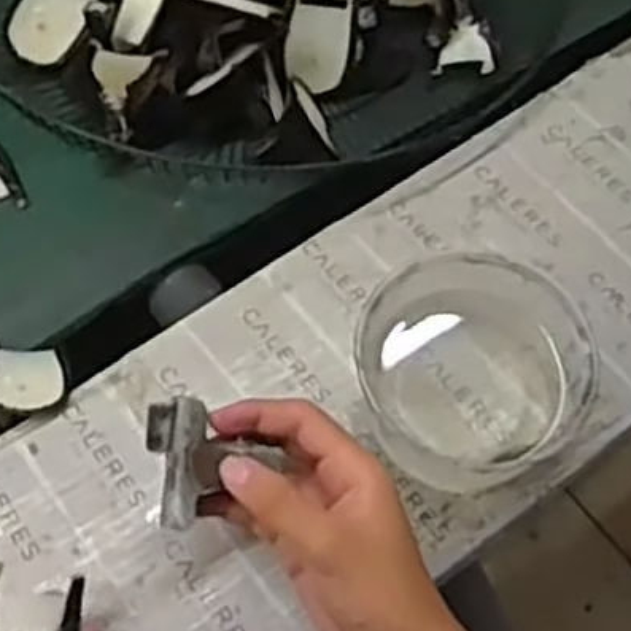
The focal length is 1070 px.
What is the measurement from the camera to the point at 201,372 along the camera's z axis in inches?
22.93

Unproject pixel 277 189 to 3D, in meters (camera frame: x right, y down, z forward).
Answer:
(-0.023, -0.077, 0.652)

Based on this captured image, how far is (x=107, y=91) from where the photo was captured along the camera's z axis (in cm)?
65.0

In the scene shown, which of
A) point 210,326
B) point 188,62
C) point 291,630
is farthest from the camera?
point 188,62

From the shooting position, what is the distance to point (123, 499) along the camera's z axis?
0.546 metres

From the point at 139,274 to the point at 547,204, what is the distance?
247 millimetres

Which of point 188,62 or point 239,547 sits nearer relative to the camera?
point 239,547

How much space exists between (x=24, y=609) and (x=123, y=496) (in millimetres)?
78

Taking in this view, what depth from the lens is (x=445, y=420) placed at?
1.837ft

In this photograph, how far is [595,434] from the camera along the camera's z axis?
575 mm

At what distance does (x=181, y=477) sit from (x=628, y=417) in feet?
0.804

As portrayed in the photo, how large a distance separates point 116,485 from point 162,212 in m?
0.181

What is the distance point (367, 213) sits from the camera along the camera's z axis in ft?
2.076

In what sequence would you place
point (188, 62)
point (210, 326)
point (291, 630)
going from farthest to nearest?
1. point (188, 62)
2. point (210, 326)
3. point (291, 630)

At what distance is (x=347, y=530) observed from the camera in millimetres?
476

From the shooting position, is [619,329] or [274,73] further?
[274,73]

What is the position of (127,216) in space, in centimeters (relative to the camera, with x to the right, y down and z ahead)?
(-11.4, -6.0, 64.9)

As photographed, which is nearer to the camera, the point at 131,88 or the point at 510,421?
the point at 510,421

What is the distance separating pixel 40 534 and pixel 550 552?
0.983 meters

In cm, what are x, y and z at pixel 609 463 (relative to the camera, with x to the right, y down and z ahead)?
(39.0, 19.6, 142.4)

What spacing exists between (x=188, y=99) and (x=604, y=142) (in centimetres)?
26.0

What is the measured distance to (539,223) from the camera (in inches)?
24.93

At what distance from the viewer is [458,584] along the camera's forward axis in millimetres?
742
